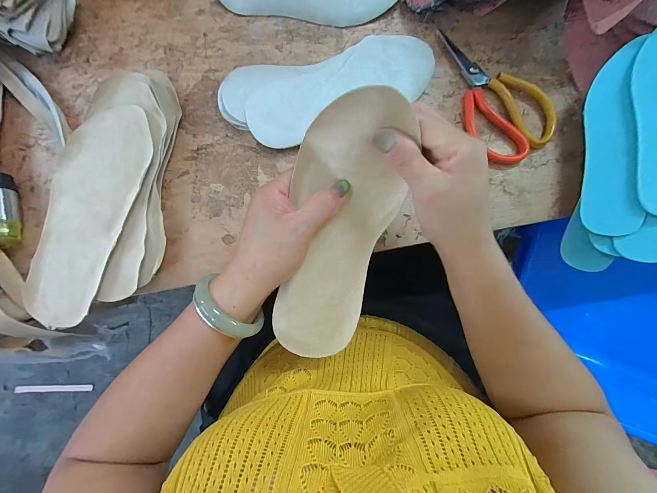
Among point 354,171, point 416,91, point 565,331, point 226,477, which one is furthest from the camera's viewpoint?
point 565,331

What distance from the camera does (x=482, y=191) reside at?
20.5cm

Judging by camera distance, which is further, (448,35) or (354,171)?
(448,35)

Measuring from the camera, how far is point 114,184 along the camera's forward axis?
32.2 centimetres

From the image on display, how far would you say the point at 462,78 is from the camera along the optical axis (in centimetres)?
36.6

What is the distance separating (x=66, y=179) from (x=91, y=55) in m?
0.178

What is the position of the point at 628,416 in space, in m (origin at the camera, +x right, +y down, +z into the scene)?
(0.655, 0.372, 0.628)

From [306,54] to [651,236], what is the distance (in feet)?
1.424

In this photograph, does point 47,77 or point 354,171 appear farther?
point 47,77

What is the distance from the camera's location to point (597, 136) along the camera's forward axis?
31.9 centimetres

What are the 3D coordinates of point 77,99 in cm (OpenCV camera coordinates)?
(-31.5, -18.4, 36.1)

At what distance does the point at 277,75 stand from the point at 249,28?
8.9 cm

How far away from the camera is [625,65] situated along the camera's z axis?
316mm

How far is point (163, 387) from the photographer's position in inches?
9.57

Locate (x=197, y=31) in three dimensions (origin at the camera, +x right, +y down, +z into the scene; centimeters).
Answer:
(-17.0, -27.9, 37.3)

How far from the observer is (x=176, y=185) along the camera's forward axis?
0.347 m

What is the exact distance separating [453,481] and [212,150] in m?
0.378

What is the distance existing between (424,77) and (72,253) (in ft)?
1.483

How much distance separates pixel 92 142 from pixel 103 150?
0.017 meters

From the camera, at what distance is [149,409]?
0.789 ft

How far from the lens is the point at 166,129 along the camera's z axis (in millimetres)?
327

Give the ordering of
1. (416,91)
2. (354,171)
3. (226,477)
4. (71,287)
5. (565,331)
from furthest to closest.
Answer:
(565,331), (416,91), (71,287), (354,171), (226,477)

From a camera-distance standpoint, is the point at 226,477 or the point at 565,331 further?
the point at 565,331
